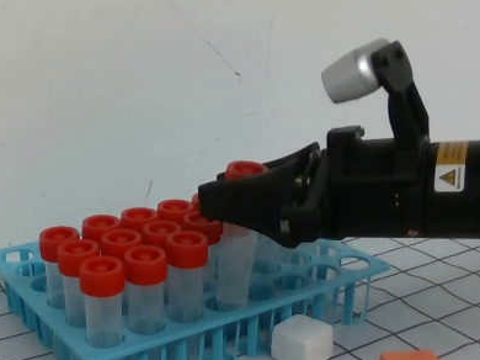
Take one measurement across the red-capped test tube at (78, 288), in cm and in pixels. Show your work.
Actual size ≈ 6.2 cm
Opposite edges: (78, 239), (78, 326)
Size in pixels = 326 - 239 = 87 px
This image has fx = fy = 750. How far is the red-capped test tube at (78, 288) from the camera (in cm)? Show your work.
Distance = focal length · actual size / size in pixels = 750 · 6.2 / 87 = 53.4 cm
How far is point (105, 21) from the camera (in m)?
0.71
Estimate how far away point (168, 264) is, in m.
0.52
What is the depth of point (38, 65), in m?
0.69
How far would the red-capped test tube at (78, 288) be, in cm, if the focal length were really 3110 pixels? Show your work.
Distance = focal length · actual size / size in pixels = 3110 · 6.2 / 87 = 221.6 cm
